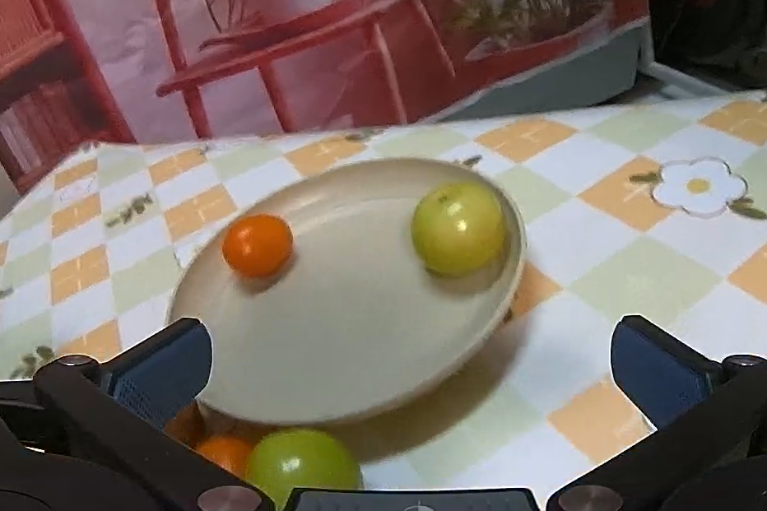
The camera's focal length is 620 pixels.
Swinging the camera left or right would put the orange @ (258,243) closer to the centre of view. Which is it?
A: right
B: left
B
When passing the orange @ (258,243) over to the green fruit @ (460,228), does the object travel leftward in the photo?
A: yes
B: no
B
